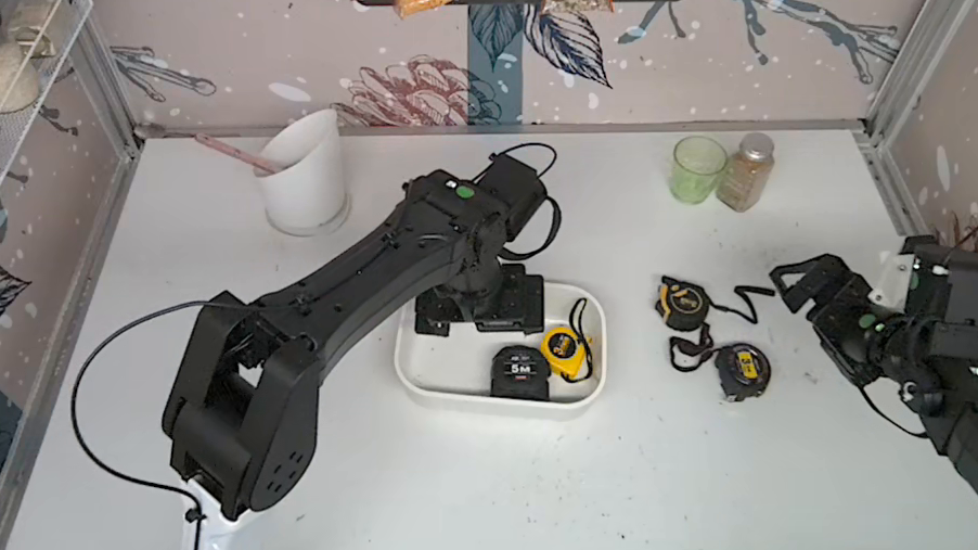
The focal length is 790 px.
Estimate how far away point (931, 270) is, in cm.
63.2
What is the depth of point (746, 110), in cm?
126.8
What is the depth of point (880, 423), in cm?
69.9
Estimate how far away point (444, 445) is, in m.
0.92
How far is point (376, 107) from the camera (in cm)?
125.7
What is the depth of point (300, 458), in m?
0.54
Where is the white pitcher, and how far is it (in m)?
(308, 195), 1.044 m
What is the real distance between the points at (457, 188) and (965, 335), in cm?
42.5
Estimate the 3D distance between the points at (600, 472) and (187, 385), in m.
0.52
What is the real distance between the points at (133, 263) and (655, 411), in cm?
72.2
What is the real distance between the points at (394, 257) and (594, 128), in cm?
72.9
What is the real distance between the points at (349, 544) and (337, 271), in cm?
41.9
